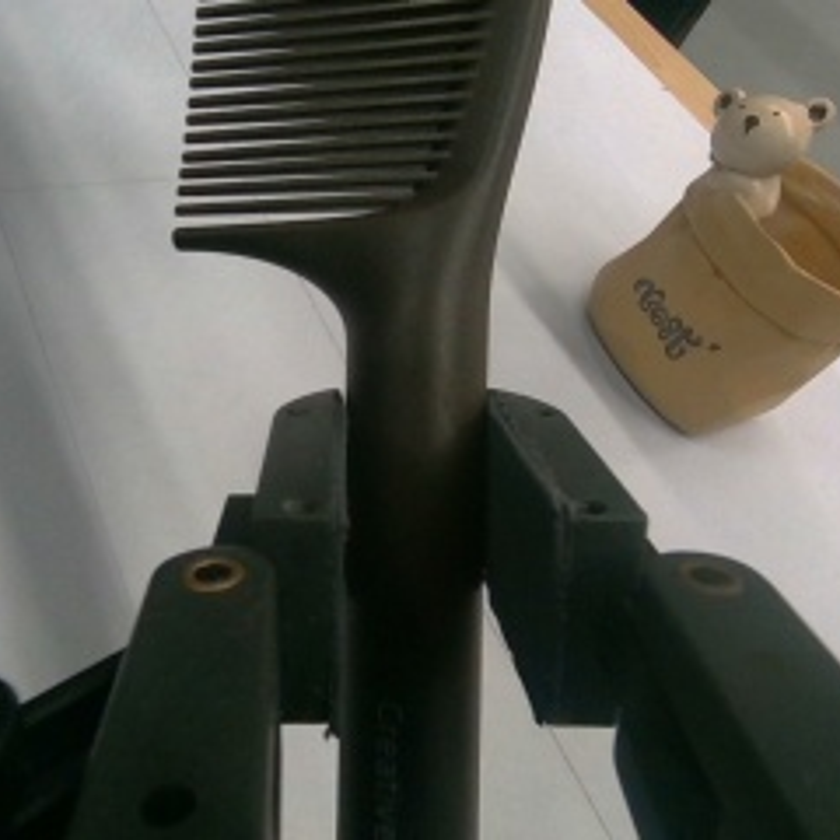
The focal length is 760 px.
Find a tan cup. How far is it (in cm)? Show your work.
Pixel: (740, 316)
Edge pixels: (688, 185), (821, 370)
Apparent size = sqrt((821 - 688)**2 + (370 - 185)**2) = 228 px
Real size ~ 7.5 cm
Distance = focal length * real size / apparent size = 760 * 7.5 / 228 = 25.0 cm
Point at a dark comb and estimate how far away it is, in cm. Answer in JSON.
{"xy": [393, 159], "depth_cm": 8.5}
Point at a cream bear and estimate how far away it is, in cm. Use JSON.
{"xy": [764, 131], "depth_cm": 22.9}
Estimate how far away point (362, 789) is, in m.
0.086
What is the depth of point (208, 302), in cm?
25.6
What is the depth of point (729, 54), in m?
1.524
